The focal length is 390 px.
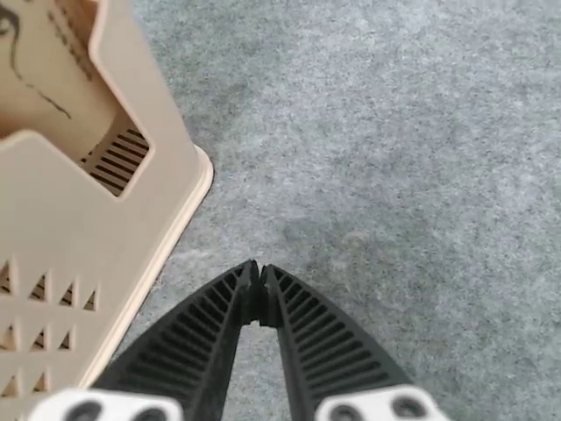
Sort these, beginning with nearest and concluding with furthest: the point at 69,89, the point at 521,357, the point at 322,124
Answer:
the point at 69,89 < the point at 521,357 < the point at 322,124

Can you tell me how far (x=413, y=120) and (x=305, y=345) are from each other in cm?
14.9

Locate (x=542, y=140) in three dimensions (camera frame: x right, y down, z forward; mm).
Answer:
(125, -35, 197)

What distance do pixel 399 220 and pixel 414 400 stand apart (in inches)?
4.69

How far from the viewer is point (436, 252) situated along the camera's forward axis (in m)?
0.18

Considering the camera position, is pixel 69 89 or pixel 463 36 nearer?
pixel 69 89

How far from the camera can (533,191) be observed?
0.617 feet

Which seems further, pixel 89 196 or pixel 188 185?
pixel 188 185

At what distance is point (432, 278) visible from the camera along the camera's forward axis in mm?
176

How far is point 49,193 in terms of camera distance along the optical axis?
103 mm

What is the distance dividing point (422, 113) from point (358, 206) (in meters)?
0.06

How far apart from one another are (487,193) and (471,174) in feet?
0.04

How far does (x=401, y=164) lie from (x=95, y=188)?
0.14 meters

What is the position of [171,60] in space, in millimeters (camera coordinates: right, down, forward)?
(-68, -86, 227)

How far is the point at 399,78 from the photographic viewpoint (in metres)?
0.21

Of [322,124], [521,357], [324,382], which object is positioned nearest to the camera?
[324,382]

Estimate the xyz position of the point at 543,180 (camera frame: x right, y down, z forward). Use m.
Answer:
(0.121, -0.015, 0.190)

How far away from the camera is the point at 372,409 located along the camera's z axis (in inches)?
2.85

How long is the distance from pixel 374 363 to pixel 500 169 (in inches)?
5.74

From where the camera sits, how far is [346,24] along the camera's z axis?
0.755 feet

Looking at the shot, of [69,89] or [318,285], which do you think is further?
[318,285]

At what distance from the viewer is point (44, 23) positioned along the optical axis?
0.09 metres

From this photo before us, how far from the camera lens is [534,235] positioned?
18.1 cm
